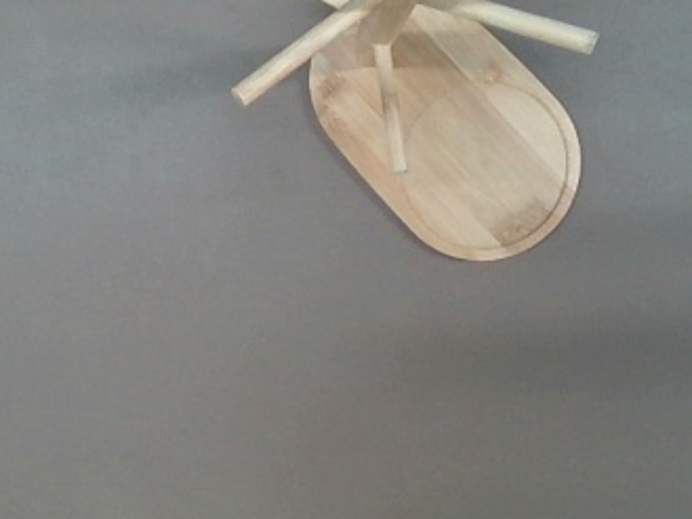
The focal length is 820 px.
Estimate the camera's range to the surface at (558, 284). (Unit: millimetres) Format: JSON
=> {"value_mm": 621}
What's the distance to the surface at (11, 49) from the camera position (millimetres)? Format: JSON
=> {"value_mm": 590}
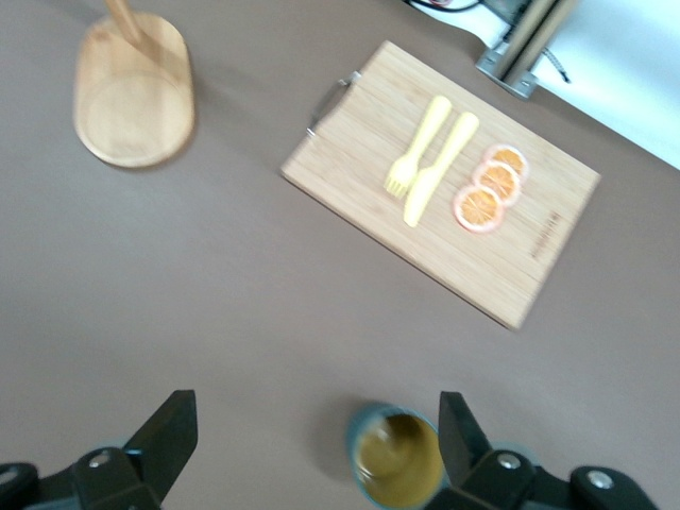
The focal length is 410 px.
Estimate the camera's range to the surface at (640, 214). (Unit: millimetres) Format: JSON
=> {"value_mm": 534}
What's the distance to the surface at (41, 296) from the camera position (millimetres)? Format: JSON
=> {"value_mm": 444}
